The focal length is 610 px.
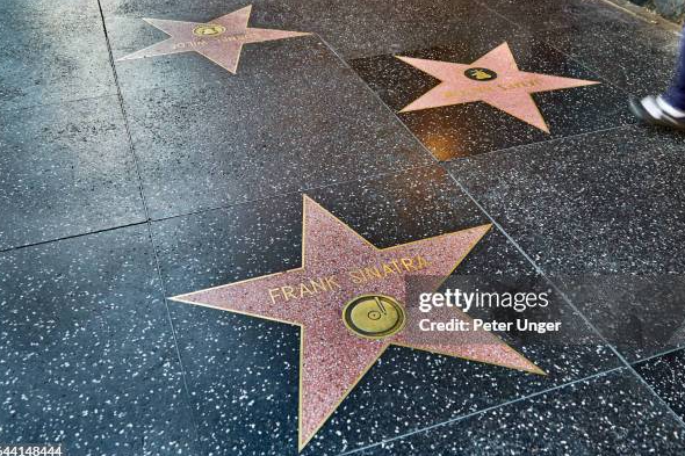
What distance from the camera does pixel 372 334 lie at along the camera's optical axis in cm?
150

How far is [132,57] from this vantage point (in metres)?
3.06

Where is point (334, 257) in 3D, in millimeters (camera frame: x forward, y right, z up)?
(1743, -21, -82)

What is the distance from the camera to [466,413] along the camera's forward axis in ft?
4.37

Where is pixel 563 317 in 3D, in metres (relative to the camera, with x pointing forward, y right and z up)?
(1.56, 0.56, -0.23)

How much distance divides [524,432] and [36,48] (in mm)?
3078

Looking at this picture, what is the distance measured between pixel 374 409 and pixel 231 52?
222cm

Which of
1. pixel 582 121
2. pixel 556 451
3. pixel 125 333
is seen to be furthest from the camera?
pixel 582 121

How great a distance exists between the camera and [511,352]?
1.46 metres

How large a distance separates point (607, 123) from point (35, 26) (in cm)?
307

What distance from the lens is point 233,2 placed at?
147 inches

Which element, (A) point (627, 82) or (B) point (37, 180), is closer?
(B) point (37, 180)

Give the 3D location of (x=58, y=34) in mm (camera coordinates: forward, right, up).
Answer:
(3381, -1560, 1065)

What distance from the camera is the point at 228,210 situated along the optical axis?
197 centimetres

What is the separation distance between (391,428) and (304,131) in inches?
54.4

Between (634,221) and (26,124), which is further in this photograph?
(26,124)

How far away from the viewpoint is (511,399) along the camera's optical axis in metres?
1.36

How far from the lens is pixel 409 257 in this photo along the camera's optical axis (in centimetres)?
173

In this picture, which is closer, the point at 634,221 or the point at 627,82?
the point at 634,221

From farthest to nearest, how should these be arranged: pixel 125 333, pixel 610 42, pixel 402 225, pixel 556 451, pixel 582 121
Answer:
pixel 610 42 > pixel 582 121 > pixel 402 225 > pixel 125 333 > pixel 556 451

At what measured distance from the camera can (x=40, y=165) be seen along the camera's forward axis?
2.23 metres

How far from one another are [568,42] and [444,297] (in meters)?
2.03

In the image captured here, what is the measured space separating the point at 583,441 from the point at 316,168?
125 cm
